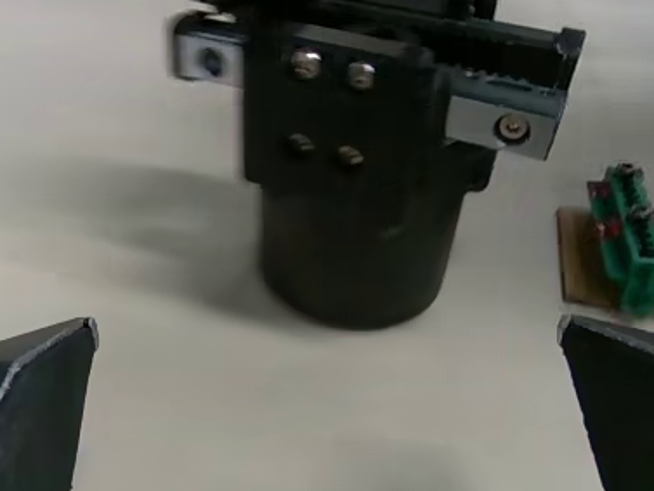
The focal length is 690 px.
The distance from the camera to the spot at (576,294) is 176 millimeters.
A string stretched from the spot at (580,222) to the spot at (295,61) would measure 111 millimeters.
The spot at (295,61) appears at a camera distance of 124 millimeters.
